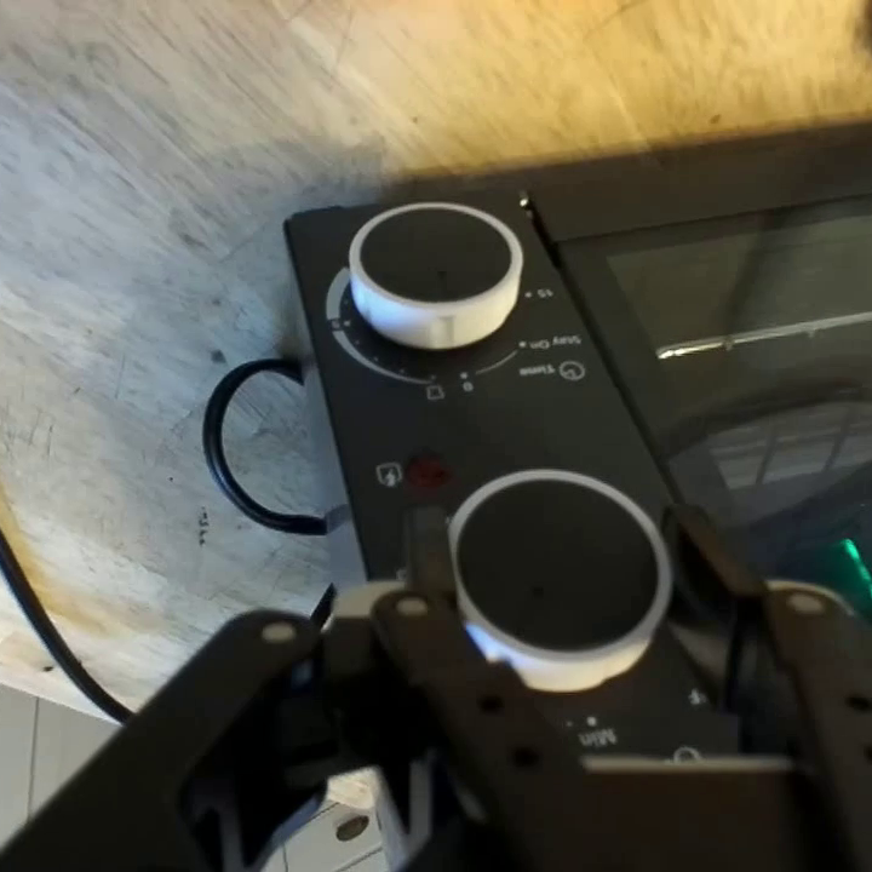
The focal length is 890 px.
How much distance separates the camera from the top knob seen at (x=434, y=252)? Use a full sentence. By my estimate, the top knob seen at (x=434, y=252) is 23 centimetres from the camera.
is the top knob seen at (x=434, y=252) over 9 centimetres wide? No.
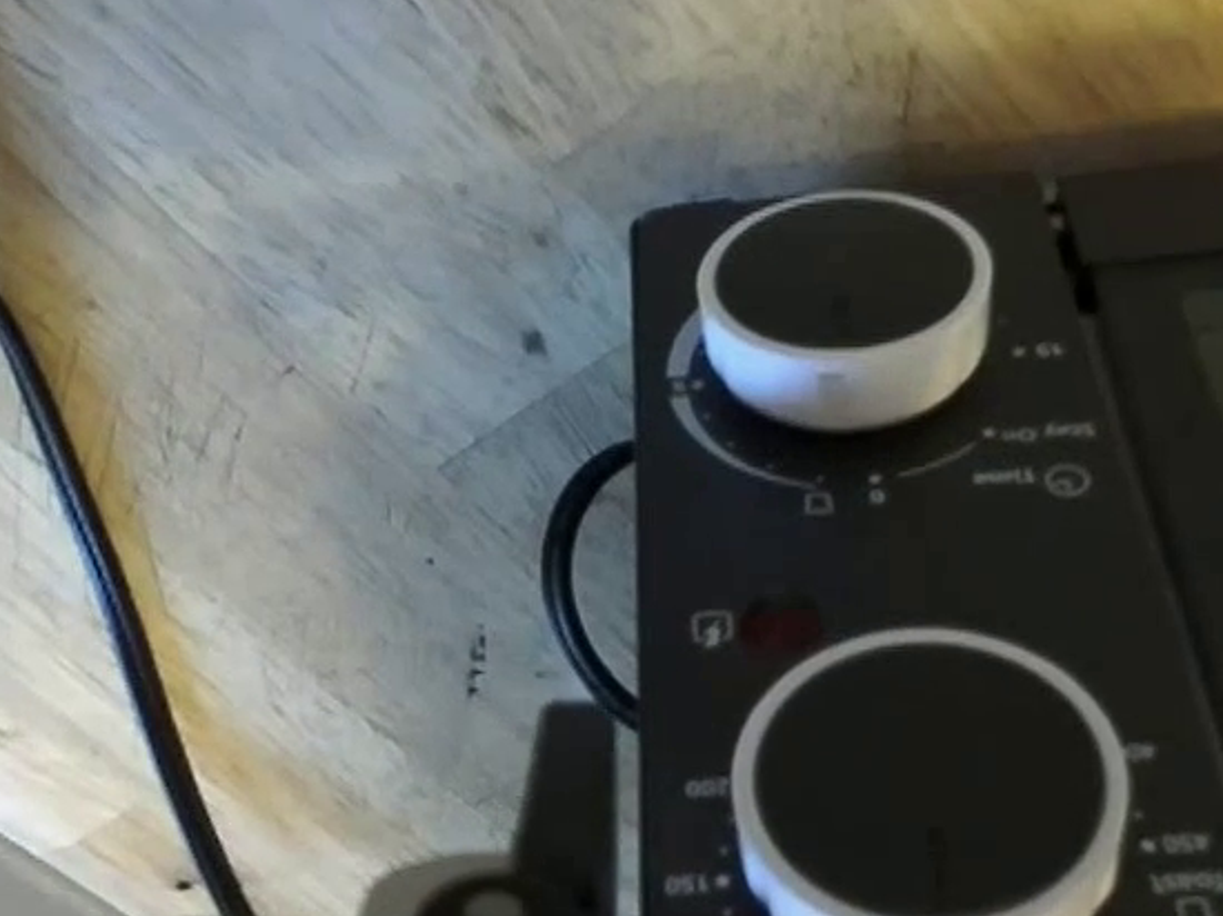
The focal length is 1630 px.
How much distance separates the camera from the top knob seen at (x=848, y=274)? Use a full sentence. By my estimate, the top knob seen at (x=848, y=274) is 23 centimetres from the camera.
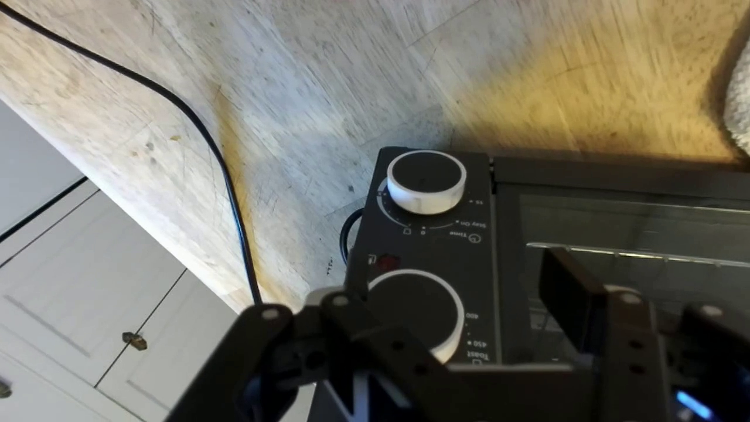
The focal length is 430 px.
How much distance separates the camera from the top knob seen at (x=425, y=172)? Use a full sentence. By my estimate, the top knob seen at (x=425, y=172) is 23 centimetres from the camera.
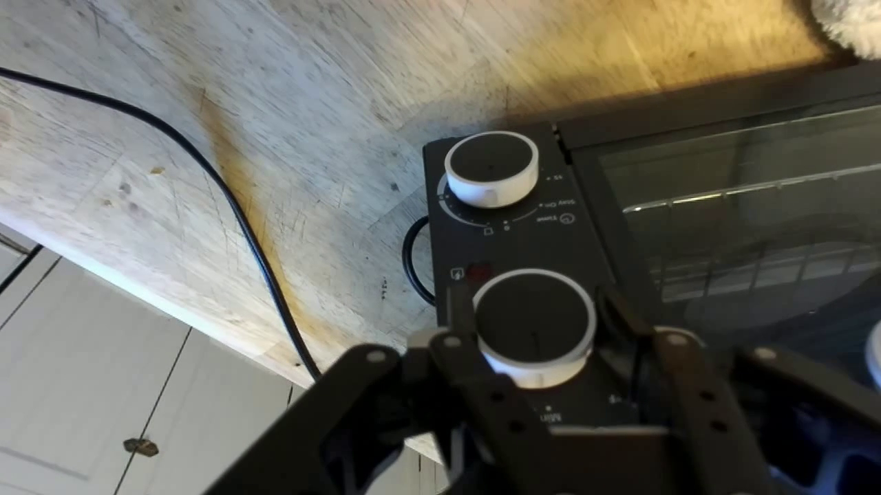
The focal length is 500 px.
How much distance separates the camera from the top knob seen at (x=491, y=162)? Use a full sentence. By my estimate, the top knob seen at (x=491, y=162) is 22 centimetres from the camera.
